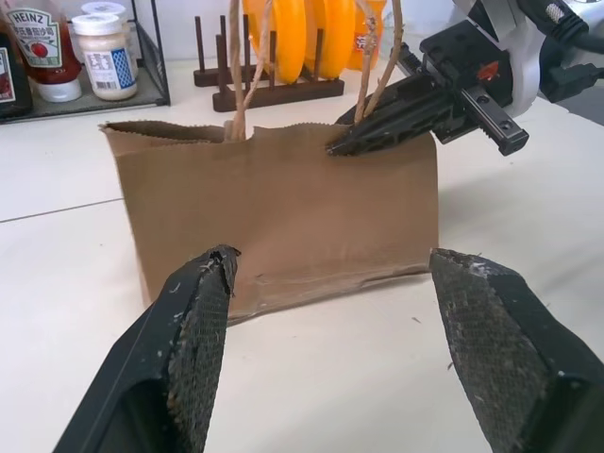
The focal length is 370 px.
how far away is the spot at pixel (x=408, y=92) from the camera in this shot about 223 mm
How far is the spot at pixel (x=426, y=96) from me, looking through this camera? about 219 mm
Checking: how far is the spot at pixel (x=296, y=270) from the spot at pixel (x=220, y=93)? about 331 mm
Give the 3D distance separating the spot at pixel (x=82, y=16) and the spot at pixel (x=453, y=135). about 487 mm
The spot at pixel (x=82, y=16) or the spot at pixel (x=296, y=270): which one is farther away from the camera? the spot at pixel (x=82, y=16)
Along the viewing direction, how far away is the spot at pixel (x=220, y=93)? about 494 mm
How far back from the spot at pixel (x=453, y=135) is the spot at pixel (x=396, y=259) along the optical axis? about 38 mm
